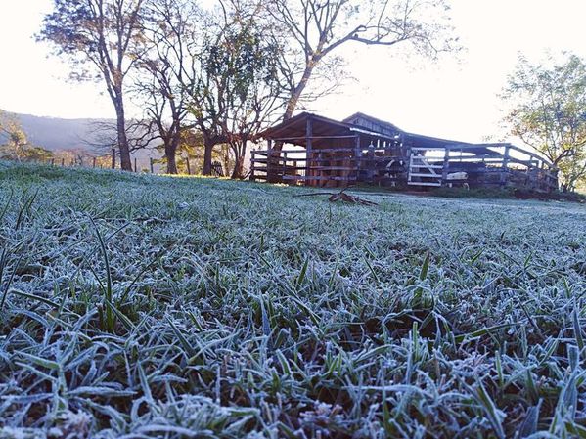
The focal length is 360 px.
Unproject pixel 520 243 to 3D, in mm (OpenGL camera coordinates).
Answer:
(1042, -112, -1656)

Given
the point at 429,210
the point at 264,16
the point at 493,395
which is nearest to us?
the point at 493,395

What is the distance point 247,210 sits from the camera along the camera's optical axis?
2.16 metres

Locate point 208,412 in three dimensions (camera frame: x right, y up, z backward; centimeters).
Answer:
(-9, -21, -39)

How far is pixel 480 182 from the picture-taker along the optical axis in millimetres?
10922

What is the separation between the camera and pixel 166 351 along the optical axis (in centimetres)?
55

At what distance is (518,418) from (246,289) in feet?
1.75

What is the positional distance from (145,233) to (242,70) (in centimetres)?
1723

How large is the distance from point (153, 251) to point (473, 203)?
597 centimetres

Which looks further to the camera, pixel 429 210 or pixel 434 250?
pixel 429 210

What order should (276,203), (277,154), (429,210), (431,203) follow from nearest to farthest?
(276,203) < (429,210) < (431,203) < (277,154)

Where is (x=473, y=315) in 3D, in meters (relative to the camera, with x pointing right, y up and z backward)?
(0.36, -0.19, -0.73)

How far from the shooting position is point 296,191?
5906 mm

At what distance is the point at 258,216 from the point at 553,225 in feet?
7.25

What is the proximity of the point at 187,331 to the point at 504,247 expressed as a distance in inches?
56.0

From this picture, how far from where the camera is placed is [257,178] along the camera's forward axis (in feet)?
50.6

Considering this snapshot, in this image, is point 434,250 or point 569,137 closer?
point 434,250

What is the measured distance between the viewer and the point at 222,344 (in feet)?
1.90

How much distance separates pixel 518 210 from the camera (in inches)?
179

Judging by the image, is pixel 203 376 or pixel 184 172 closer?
pixel 203 376

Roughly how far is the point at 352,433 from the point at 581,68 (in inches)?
1086

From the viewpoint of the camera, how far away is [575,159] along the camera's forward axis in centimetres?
2287

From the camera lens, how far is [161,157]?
26.4m
